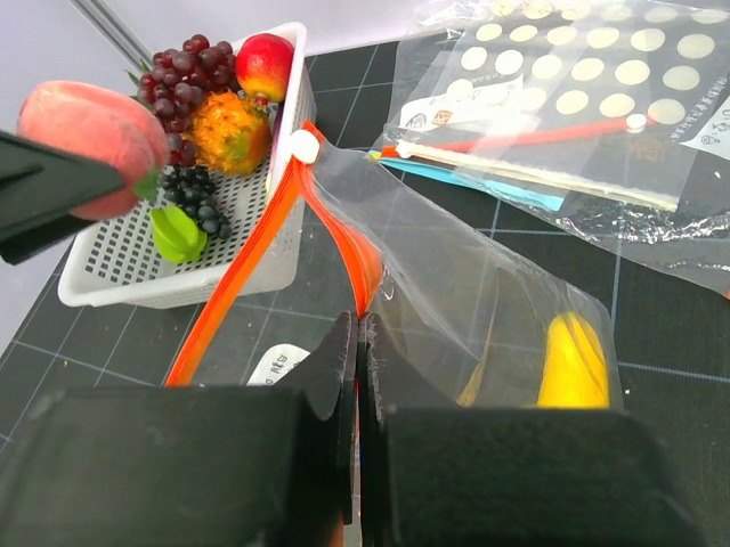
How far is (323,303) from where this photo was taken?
17.50 inches

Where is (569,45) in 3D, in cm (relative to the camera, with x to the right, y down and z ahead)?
(21.2, -23.9, 46.2)

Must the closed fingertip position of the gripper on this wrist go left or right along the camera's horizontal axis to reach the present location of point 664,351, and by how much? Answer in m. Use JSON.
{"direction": "right", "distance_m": 0.212}

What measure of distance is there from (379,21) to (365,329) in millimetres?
613

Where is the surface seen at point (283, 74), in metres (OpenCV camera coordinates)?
(-0.094, -0.224, 0.502)

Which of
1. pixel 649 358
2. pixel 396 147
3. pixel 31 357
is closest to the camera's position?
pixel 649 358

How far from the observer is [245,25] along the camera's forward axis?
0.69 m

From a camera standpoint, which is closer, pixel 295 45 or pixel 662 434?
pixel 662 434

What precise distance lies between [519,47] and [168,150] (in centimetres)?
40.0

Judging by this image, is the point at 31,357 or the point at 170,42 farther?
the point at 170,42

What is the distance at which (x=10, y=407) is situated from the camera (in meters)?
0.56

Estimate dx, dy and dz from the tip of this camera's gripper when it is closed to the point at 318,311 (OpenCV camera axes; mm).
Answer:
(-45, 20, 294)

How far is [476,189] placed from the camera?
0.44 m

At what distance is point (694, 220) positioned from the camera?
0.34m

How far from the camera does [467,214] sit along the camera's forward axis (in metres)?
0.43

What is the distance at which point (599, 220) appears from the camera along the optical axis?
1.220 ft

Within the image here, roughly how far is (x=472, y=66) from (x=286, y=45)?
0.21 metres

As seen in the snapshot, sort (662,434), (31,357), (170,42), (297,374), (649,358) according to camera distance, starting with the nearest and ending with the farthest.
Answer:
(297,374) < (662,434) < (649,358) < (31,357) < (170,42)

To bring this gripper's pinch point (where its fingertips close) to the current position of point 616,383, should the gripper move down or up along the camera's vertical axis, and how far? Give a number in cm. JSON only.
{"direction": "down", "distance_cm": 6.0}

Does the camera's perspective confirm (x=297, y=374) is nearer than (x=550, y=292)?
Yes

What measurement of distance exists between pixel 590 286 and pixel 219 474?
0.37 metres

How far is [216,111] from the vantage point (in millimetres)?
506

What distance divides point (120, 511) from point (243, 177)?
1.934 feet

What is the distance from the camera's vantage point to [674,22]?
1.411ft

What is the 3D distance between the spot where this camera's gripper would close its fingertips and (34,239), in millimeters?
245

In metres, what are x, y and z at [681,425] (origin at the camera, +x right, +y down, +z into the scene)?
(0.205, 0.100, 0.288)

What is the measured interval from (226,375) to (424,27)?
0.49 metres
